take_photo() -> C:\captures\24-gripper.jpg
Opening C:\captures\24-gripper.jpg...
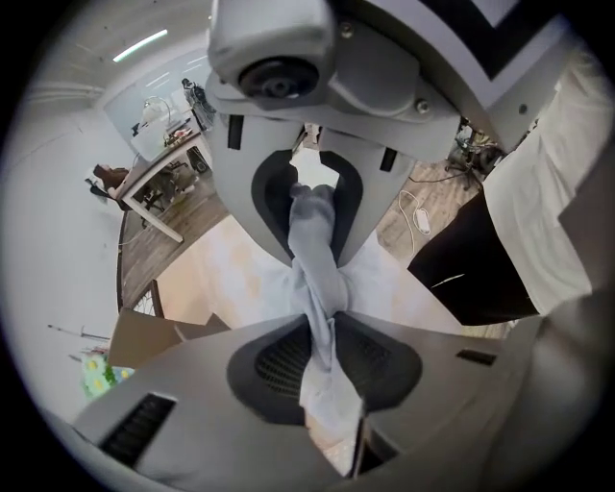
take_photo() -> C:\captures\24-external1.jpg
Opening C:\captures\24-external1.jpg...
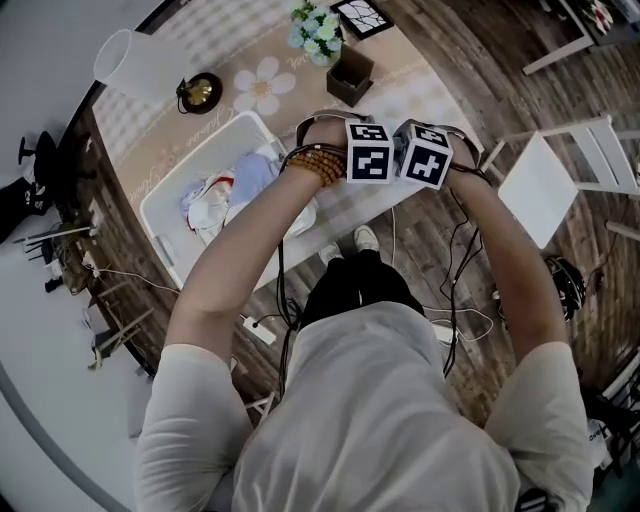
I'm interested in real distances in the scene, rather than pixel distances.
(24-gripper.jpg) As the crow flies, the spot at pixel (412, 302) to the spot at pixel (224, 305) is 303 mm.
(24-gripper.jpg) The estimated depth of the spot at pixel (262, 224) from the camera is 102 mm.
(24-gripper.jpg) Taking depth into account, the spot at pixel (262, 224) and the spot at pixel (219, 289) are 196 mm apart.
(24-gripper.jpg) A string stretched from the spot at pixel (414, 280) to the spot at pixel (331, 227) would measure 196 mm.
